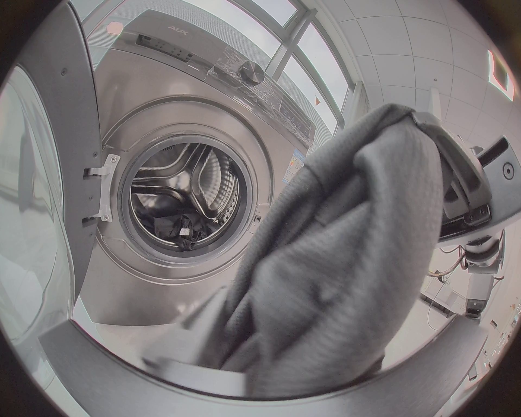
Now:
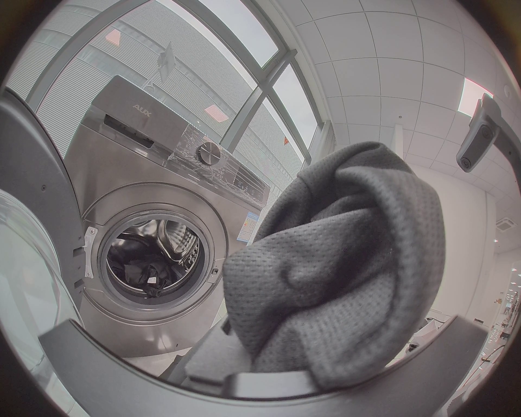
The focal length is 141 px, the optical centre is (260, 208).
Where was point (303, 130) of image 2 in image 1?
[334, 90]
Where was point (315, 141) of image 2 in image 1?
[347, 103]
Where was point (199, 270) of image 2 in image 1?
[239, 217]
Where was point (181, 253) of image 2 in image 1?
[216, 210]
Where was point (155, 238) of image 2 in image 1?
[188, 192]
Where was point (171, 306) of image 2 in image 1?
[206, 260]
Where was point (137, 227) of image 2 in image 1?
[170, 177]
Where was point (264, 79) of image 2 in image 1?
[288, 38]
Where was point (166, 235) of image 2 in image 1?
[200, 190]
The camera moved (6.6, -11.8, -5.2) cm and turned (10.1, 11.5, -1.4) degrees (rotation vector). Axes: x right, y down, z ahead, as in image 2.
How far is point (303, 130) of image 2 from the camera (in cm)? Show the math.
In image 1: (334, 90)
Lens distortion: too large to triangulate
Depth by eye ≈ 204.6 cm
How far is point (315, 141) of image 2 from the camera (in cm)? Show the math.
In image 1: (347, 103)
Lens distortion: too large to triangulate
Depth by eye ≈ 232.7 cm
